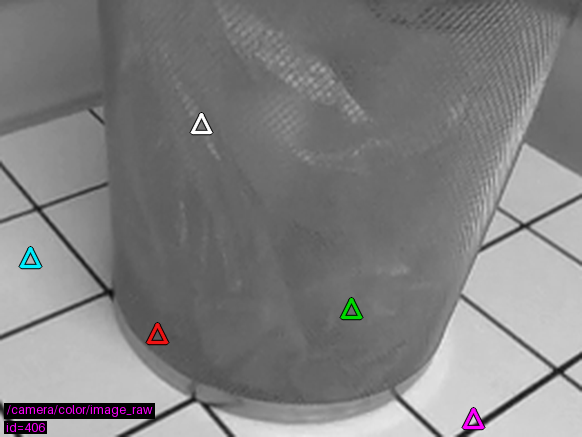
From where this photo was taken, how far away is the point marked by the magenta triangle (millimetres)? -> 541
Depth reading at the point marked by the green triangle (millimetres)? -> 454
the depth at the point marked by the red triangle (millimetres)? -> 510
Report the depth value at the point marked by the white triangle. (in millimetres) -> 397
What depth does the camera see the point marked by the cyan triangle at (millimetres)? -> 588
